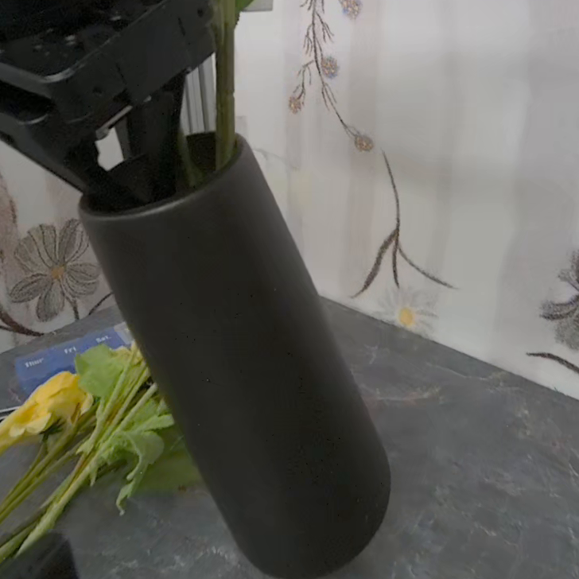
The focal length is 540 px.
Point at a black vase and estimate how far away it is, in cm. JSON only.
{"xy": [210, 282], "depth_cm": 21.3}
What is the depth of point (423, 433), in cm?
45.5
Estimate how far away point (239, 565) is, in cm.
33.9
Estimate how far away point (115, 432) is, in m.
0.348
